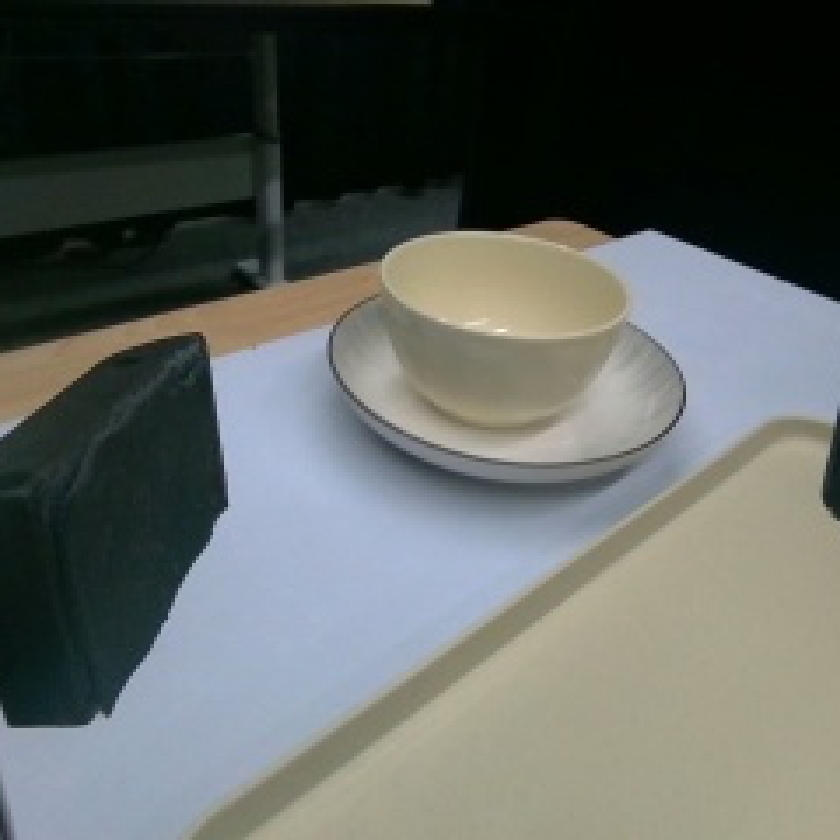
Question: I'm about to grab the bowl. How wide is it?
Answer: Roughly 10.5 cm.

